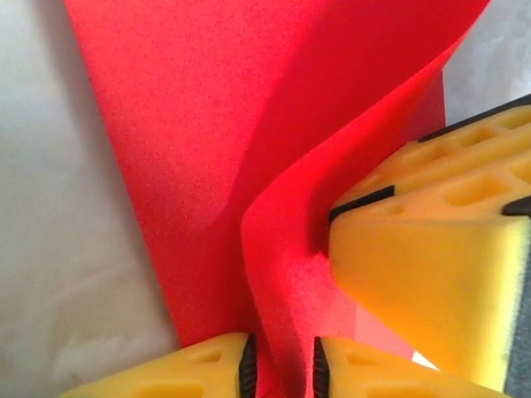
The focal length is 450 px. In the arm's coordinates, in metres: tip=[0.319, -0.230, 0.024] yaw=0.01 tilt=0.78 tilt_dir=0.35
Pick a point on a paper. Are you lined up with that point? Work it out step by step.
Paper: pixel (266, 85)
Spot straight below the gripper: (278, 351)
Gap right in the image ≈ 0.001 m
Gap up in the image ≈ 0.054 m
Image right, in the arm's axes = (cos(yaw), sin(yaw)) = (cos(0.01), sin(0.01)) = (1.000, 0.010)
Image up, in the arm's axes = (-sin(yaw), cos(yaw)) = (-0.010, 1.000)
Move = gap right · image right + gap up · image up = 0.001 · (1.000, 0.010) + 0.054 · (-0.010, 1.000) = (0.000, 0.054) m
Target = tip + move = (0.319, -0.230) + (0.000, 0.054) = (0.319, -0.176) m
Length of the move = √(0.000² + 0.054²) = 0.054 m
Lined up (within 0.02 m)? 0.054 ≥ 0.02, so no
